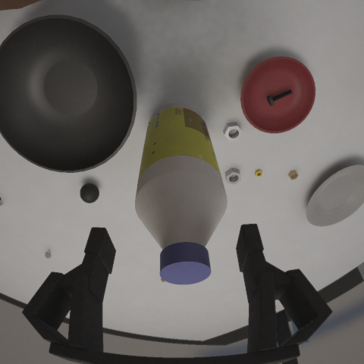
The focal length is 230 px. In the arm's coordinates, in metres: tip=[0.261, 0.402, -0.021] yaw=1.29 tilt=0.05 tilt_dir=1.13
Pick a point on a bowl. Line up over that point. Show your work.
Bowl: pixel (273, 85)
Spot straight below the gripper: (173, 235)
Gap right in the image ≈ 0.114 m
Gap up in the image ≈ 0.042 m
Image right, in the arm's axes = (cos(yaw), sin(yaw)) = (cos(1.29), sin(1.29)) = (0.277, 0.961)
Image up, in the arm's axes = (-sin(yaw), cos(yaw)) = (-0.961, 0.277)
Move = gap right × image right + gap up × image up = 0.114 × (0.277, 0.961) + 0.042 × (-0.961, 0.277) = (-0.009, 0.121) m
Goal = tip + move = (0.261, 0.402) + (-0.009, 0.121) = (0.252, 0.523) m
Distance to move = √((-0.009)² + 0.121²) = 0.121 m
Lined up already (within 0.02 m)? 0.121 ≥ 0.02, so no
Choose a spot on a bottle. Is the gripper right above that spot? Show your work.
Bottle: pixel (180, 192)
Spot straight below the gripper: (173, 235)
Gap right in the image ≈ 0.005 m
Gap up in the image ≈ 0.014 m
Image right, in the arm's axes = (cos(yaw), sin(yaw)) = (cos(1.29), sin(1.29)) = (0.277, 0.961)
Image up, in the arm's axes = (-sin(yaw), cos(yaw)) = (-0.961, 0.277)
Move = gap right × image right + gap up × image up = 0.005 × (0.277, 0.961) + 0.014 × (-0.961, 0.277) = (-0.012, 0.009) m
Goal = tip + move = (0.261, 0.402) + (-0.012, 0.009) = (0.249, 0.411) m
Distance to move = √((-0.012)² + 0.009²) = 0.015 m
Lined up (within 0.02 m)? 0.015 < 0.02, so yes
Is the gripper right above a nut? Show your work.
Nut: pixel (235, 135)
Spot straight below the gripper: (173, 235)
Gap right in the image ≈ 0.074 m
Gap up in the image ≈ -0.020 m, ignoring height (the point only appears above the landing spot because of the viewpoint)
Image right, in the arm's axes = (cos(yaw), sin(yaw)) = (cos(1.29), sin(1.29)) = (0.277, 0.961)
Image up, in the arm's axes = (-sin(yaw), cos(yaw)) = (-0.961, 0.277)
Move = gap right × image right + gap up × image up = 0.074 × (0.277, 0.961) + (-0.020) × (-0.961, 0.277) = (0.040, 0.066) m
Goal = tip + move = (0.261, 0.402) + (0.040, 0.066) = (0.301, 0.468) m
Distance to move = √(0.040² + 0.066²) = 0.077 m
Lined up (within 0.02 m)? 0.077 ≥ 0.02, so no
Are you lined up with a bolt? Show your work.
Bolt: pixel (277, 97)
Spot straight below the gripper: (173, 235)
Gap right in the image ≈ 0.118 m
Gap up in the image ≈ 0.031 m
Image right, in the arm's axes = (cos(yaw), sin(yaw)) = (cos(1.29), sin(1.29)) = (0.277, 0.961)
Image up, in the arm's axes = (-sin(yaw), cos(yaw)) = (-0.961, 0.277)
Move = gap right × image right + gap up × image up = 0.118 × (0.277, 0.961) + 0.031 × (-0.961, 0.277) = (0.003, 0.122) m
Goal = tip + move = (0.261, 0.402) + (0.003, 0.122) = (0.264, 0.524) m
Distance to move = √(0.003² + 0.122²) = 0.122 m
Lined up (within 0.02 m)? 0.122 ≥ 0.02, so no
